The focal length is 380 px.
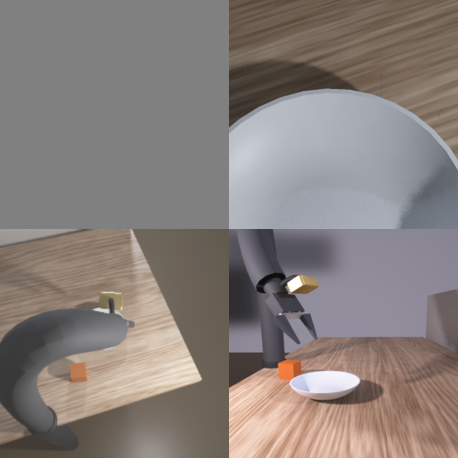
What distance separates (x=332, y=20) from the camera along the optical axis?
29.6cm

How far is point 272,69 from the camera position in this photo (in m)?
0.281

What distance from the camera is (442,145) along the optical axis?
21.5cm

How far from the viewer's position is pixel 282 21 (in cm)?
29.9

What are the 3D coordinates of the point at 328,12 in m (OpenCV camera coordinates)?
(-0.012, -0.080, 0.300)

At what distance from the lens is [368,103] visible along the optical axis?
232 millimetres

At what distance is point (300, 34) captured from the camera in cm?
29.3

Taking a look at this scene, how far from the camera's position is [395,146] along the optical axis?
0.234m

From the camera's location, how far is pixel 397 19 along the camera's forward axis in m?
0.293

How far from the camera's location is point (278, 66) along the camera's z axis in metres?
0.282
